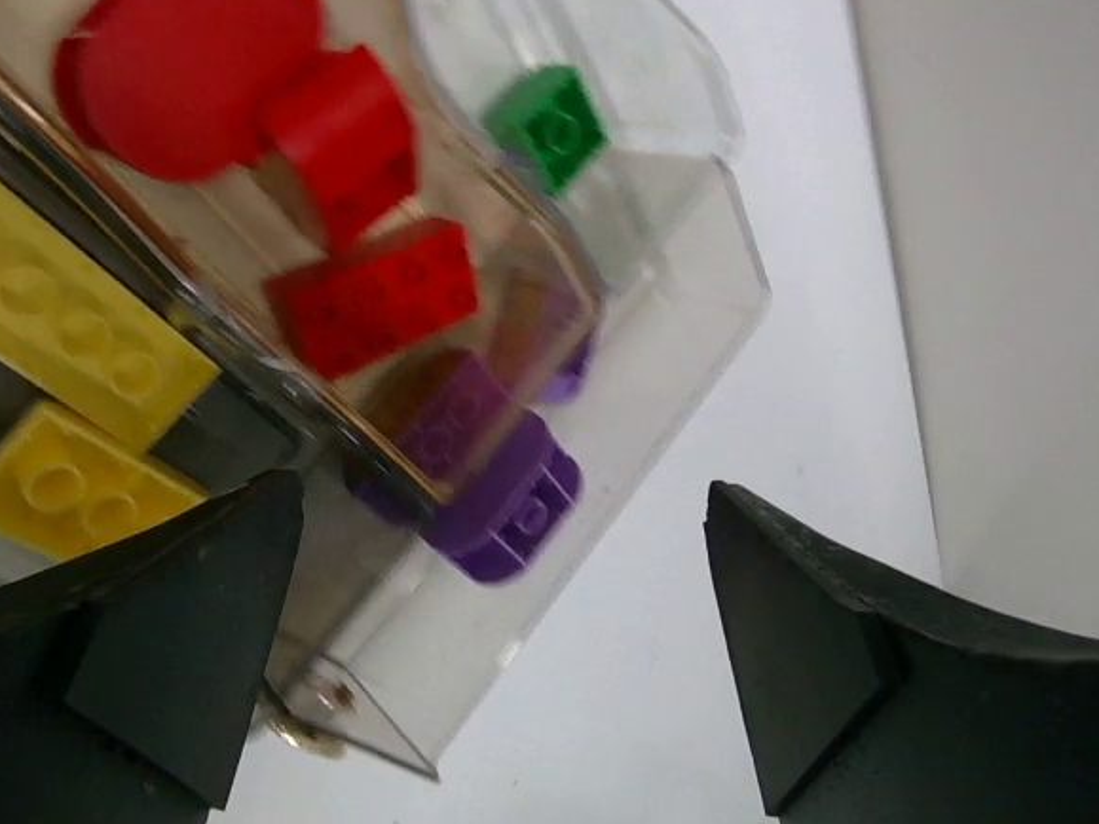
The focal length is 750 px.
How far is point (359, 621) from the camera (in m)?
0.298
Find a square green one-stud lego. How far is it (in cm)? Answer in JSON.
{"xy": [543, 122], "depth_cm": 25.2}
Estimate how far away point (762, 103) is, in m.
0.369
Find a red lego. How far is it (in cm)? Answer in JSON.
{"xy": [342, 126], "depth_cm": 18.5}
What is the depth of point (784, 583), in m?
0.102
